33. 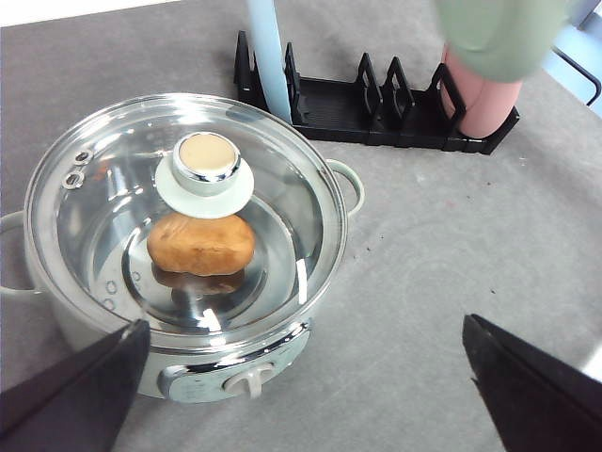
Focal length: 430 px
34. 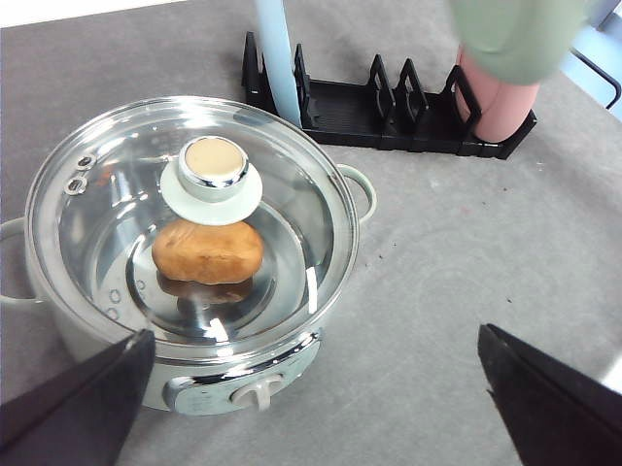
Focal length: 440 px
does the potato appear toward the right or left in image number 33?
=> left
